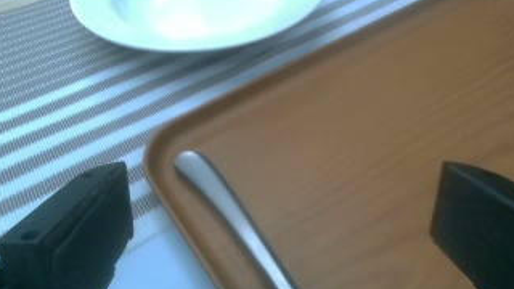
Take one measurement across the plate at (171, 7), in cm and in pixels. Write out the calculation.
Real span ≈ 18.6 cm
Edge pixels: (71, 7), (315, 7)
Span in pixels = 315 - 71 = 244 px
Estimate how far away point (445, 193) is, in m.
0.087
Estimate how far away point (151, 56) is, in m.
0.279
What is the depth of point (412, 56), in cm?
26.4
